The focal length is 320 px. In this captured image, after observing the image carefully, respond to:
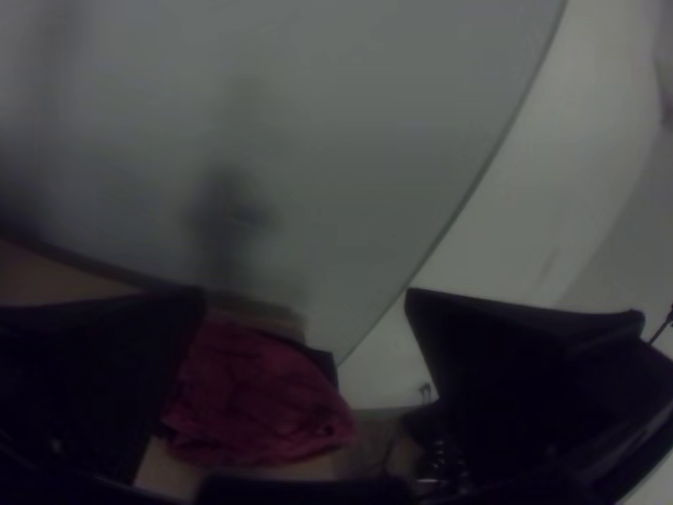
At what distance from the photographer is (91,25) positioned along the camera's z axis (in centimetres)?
32.0

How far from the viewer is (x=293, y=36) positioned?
17.43 inches

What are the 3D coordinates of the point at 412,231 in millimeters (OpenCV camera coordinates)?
(188, -49, 779)

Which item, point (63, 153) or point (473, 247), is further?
point (473, 247)

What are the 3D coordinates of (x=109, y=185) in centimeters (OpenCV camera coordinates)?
(-45.7, -12.4, 52.1)

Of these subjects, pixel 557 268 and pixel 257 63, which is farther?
pixel 557 268

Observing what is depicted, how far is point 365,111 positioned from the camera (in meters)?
0.56

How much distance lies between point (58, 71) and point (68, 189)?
256 mm

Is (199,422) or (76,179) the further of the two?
(76,179)

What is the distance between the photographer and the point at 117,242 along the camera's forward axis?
0.61 m

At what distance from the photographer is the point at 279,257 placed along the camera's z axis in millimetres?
735

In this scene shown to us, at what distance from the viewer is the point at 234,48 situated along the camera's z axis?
0.43 meters

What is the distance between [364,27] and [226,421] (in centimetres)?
65.9

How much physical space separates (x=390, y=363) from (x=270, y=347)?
791mm

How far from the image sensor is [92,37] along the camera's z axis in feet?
1.10

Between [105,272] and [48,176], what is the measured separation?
275 millimetres

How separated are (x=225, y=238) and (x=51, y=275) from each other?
393 millimetres

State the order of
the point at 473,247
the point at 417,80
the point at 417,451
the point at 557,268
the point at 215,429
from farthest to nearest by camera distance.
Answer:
the point at 417,451, the point at 557,268, the point at 473,247, the point at 417,80, the point at 215,429

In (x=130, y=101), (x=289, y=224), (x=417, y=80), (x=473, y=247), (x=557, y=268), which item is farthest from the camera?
(x=557, y=268)

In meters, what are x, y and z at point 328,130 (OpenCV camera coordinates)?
(-0.013, -0.227, 0.569)

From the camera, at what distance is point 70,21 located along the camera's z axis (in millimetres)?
297

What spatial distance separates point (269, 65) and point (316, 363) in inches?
21.03

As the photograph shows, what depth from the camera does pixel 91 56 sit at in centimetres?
35.6
